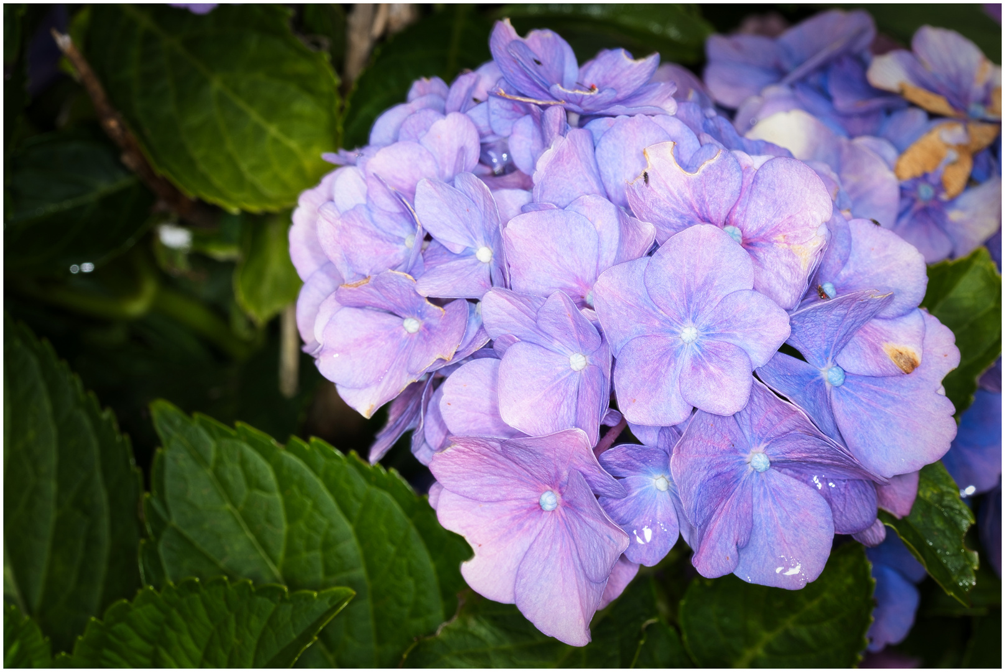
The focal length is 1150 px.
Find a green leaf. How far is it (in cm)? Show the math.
Position in the image: (939, 531)
Endpoints: (921, 469), (964, 603)
Span in the image = sqrt((964 - 921)^2 + (603 - 469)^2) = 141 px
Physical span: about 3.0 cm
Distance = focal length * physical span / span in the image = 1150 * 3.0 / 141 = 24.5 cm
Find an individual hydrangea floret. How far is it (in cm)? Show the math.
Position in the image: (533, 524)
Endpoints: (479, 438), (588, 641)
Span in the image = sqrt((588 - 479)^2 + (641 - 438)^2) = 230 px
Physical span: about 4.5 cm
Distance = focal length * physical span / span in the image = 1150 * 4.5 / 230 = 22.5 cm
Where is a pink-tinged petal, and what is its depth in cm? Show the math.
Position in the image: (900, 409)
Endpoints: (862, 464), (953, 337)
Span in the image = sqrt((953 - 862)^2 + (464 - 337)^2) = 156 px
Physical span: about 3.0 cm
Distance = focal length * physical span / span in the image = 1150 * 3.0 / 156 = 22.1 cm
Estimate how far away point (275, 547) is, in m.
0.294
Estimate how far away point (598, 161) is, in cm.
23.3
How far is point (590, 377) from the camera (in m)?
0.218
